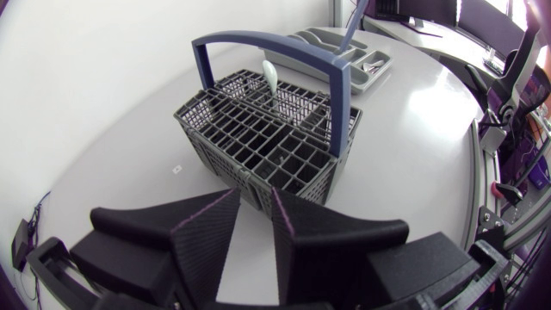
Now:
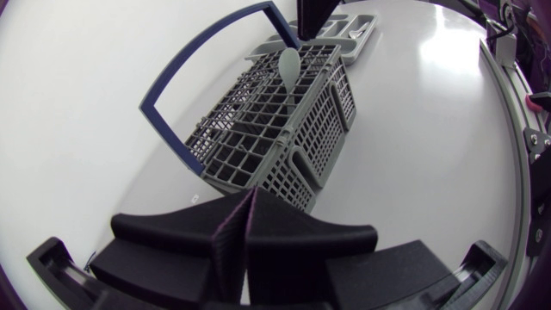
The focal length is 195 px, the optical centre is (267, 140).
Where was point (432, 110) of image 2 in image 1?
[412, 162]
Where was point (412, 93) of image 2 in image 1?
[401, 142]
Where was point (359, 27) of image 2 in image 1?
[373, 62]
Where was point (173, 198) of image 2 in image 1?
[150, 161]
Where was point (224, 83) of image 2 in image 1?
[227, 60]
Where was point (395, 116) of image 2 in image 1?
[381, 156]
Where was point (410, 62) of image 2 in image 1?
[407, 113]
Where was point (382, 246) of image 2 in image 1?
hidden
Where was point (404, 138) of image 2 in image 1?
[383, 177]
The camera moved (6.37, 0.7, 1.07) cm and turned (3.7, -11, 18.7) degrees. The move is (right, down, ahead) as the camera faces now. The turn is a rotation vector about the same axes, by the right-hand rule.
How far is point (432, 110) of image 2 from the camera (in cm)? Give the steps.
Same point in image 1: (412, 162)
Lens distortion: too large to triangulate
Depth by eye ~ 21.5 cm
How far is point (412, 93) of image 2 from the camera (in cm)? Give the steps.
Same point in image 1: (401, 142)
Lens distortion: too large to triangulate
Depth by eye ~ 25.3 cm
